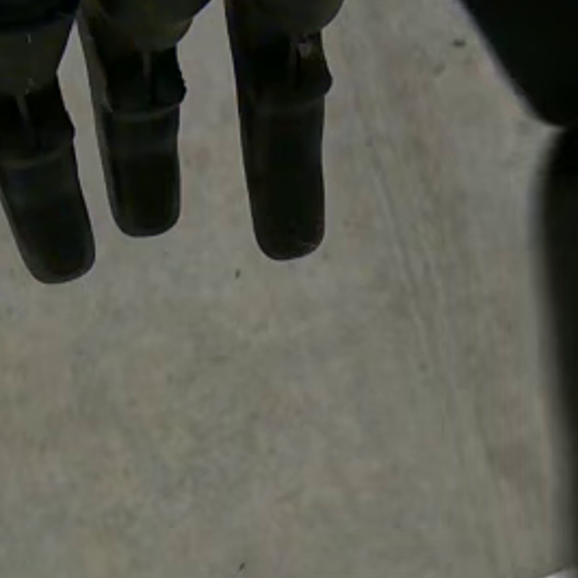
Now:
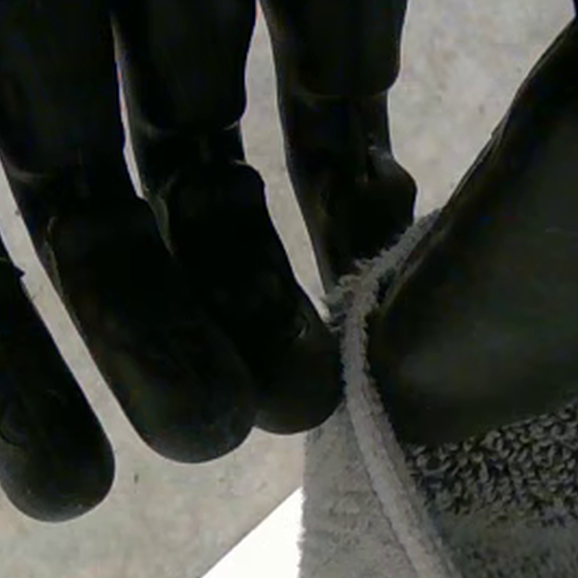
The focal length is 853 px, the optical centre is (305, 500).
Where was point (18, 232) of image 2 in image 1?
[230, 292]
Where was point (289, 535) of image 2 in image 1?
out of view
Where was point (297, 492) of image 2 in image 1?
out of view
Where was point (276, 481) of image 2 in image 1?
out of view
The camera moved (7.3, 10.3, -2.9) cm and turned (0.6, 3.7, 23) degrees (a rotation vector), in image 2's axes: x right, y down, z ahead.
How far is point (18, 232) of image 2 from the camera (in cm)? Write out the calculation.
Same point in image 1: (230, 292)
Lens distortion: small
Corrected for the turn = (230, 292) rotated by (-0.6, -3.7, -23) degrees = (101, 356)
Shift in y = 356 − 232 = 124 px
Pixels from centre = 356 − 500 = -144 px
Depth = (focal length × move down − pixels from centre × move ahead) / shift = (853 × 10.3 − (-144) × (-2.9)) / 124 = (8785.9 − 417.6) / 124 = 8368.3 / 124 = 67.5 cm
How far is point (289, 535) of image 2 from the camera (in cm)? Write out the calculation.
Same point in image 1: out of view, so can't triangulate
Estimated depth ≈ 65.3 cm
